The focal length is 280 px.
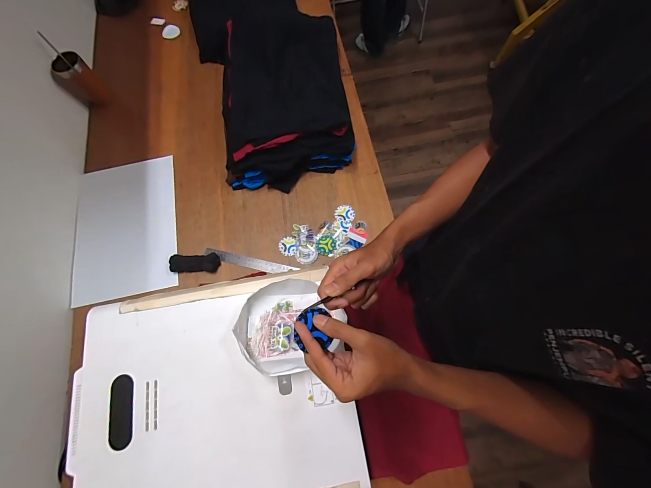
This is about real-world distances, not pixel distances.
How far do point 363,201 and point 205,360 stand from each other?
558 millimetres

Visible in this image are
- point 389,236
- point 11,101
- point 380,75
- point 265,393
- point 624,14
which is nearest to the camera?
point 624,14

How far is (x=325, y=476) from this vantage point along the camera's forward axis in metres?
0.48

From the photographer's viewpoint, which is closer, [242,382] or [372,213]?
[242,382]

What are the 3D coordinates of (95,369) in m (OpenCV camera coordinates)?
(-0.439, 0.239, 0.538)

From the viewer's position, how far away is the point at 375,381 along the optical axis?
1.021 feet

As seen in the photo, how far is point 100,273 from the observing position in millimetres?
908

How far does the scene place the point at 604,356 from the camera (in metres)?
0.22

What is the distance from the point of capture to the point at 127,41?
3.302 feet

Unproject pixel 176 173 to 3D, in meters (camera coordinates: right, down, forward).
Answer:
(-0.468, -0.223, 0.885)

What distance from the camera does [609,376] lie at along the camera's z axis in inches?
8.53

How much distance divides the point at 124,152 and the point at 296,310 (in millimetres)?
819

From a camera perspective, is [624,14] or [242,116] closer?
[624,14]

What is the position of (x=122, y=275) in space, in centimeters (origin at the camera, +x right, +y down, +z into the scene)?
(-68.2, 10.7, 94.6)

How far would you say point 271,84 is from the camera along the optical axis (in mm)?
840

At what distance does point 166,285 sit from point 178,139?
0.51 m

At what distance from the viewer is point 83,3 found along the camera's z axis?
1.09 m

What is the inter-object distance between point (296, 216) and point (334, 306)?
47.7cm

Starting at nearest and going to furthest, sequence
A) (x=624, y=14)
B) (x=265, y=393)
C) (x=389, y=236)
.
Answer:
(x=624, y=14) < (x=389, y=236) < (x=265, y=393)

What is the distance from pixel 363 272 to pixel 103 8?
4.714 feet

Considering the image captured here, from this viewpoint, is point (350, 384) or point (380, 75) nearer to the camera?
point (350, 384)

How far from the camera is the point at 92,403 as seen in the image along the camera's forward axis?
523mm

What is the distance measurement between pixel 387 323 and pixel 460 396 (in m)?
0.36
